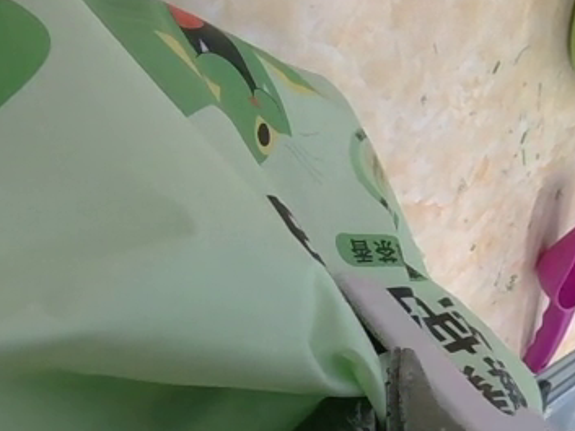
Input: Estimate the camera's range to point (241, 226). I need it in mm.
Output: 117 mm, roughly.
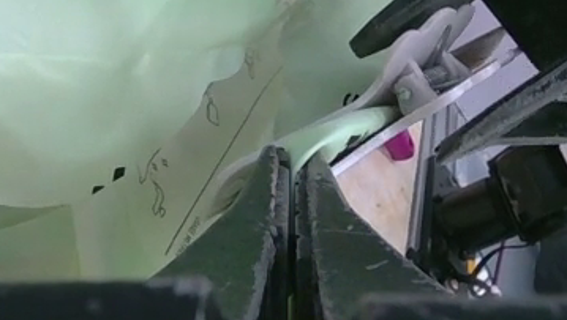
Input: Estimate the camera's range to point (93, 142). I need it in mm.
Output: 180 mm, roughly.
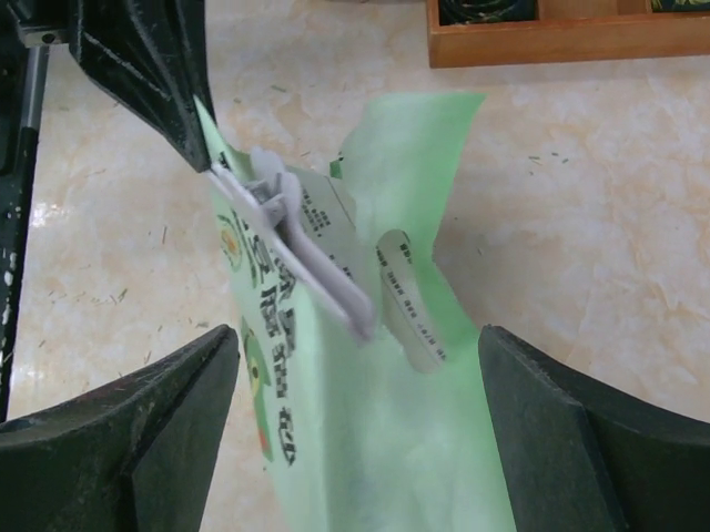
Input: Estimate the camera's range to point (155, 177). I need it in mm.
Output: 438 mm, roughly.
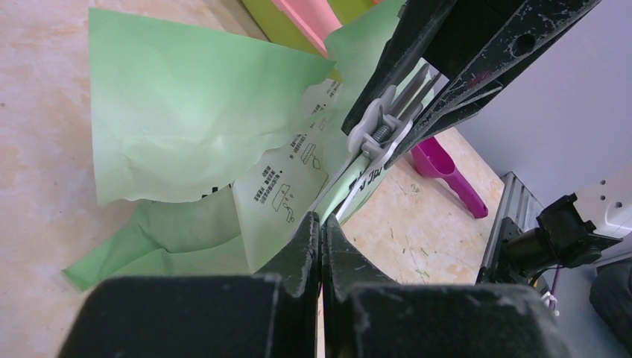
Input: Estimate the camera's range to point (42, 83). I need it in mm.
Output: 272 mm, roughly.
